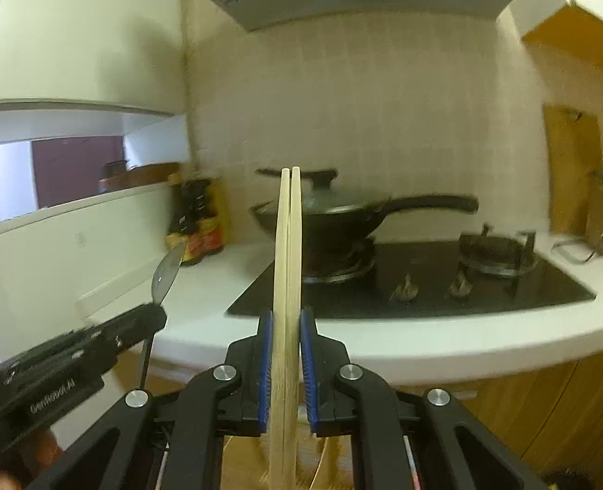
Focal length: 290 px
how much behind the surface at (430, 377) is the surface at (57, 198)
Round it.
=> 83 cm.
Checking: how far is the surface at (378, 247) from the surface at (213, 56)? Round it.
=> 87 cm.
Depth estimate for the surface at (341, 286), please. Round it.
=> 56 cm.
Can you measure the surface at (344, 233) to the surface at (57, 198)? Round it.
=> 162 cm.
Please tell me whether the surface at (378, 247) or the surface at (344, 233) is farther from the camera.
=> The surface at (378, 247).
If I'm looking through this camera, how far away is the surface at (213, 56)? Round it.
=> 84 cm.
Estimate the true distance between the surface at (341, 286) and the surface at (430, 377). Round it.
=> 26 cm.
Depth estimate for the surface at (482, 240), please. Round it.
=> 58 cm.
